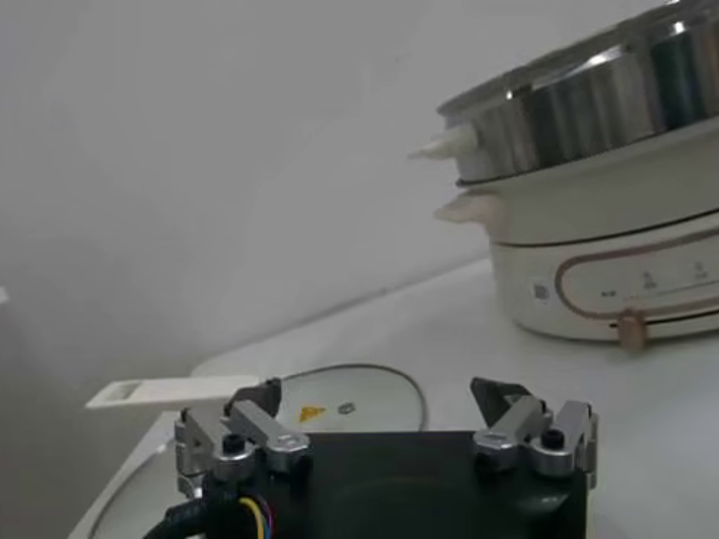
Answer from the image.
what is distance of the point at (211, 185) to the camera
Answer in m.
0.727 metres

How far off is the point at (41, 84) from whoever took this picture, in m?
0.682 metres

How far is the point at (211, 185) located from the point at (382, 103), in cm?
28.5 centimetres

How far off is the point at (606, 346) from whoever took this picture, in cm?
36.8 centimetres

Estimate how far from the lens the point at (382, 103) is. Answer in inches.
28.2 inches

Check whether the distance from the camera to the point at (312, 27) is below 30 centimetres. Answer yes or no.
no

